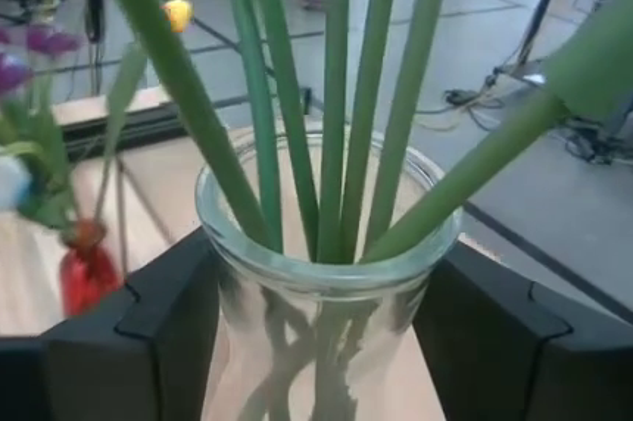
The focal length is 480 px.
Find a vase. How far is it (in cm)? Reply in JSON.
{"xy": [90, 274], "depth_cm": 39.3}
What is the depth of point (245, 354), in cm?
9.3
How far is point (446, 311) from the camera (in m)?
0.08
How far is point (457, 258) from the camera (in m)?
0.08
